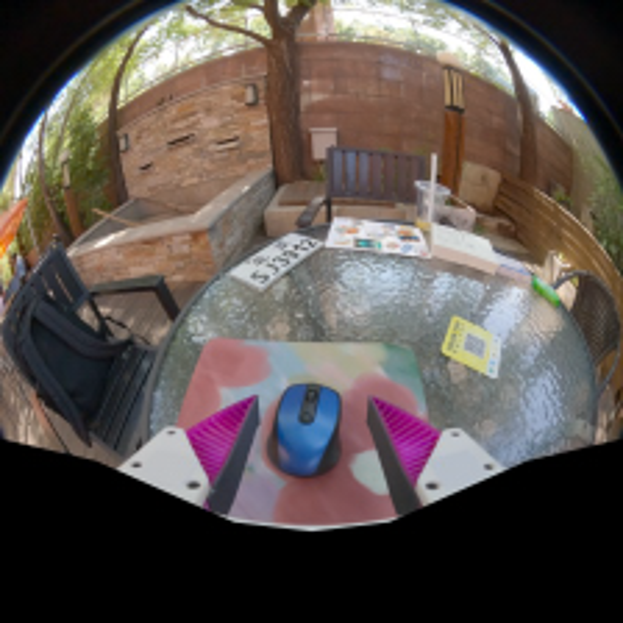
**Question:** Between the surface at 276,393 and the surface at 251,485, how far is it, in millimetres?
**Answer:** Somewhere around 101 millimetres.

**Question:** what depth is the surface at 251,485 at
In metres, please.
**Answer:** That's 0.168 metres.

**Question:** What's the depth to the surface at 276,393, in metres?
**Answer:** Depth: 0.240 metres.

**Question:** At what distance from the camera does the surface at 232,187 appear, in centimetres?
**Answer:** About 202.5 centimetres.

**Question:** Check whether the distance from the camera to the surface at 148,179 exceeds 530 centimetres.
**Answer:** no

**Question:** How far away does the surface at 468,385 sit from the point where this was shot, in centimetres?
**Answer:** Estimated at 23.0 centimetres.

